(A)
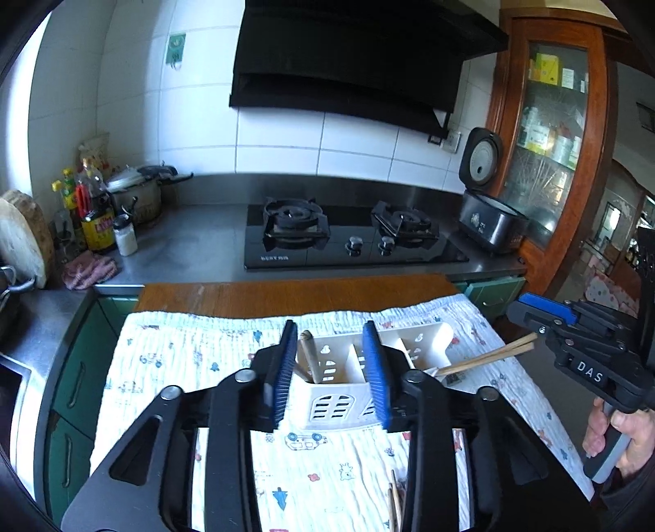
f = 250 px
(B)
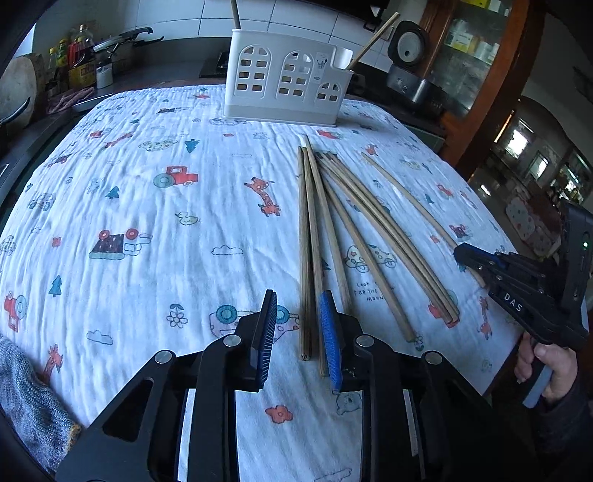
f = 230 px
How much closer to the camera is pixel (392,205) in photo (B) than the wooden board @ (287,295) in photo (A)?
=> 28.0 cm
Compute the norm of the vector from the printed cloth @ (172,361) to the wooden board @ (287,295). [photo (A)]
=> ~26.9 cm
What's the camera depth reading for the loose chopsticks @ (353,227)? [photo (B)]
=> ~19.4 cm
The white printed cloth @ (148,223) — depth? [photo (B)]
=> ~15.2 cm
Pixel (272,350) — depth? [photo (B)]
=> ~12.1 cm
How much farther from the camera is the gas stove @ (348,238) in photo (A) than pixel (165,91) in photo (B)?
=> 44.4 cm
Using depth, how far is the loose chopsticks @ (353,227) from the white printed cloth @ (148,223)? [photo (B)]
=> ~17.1 cm
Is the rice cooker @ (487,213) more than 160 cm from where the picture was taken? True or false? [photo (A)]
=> false
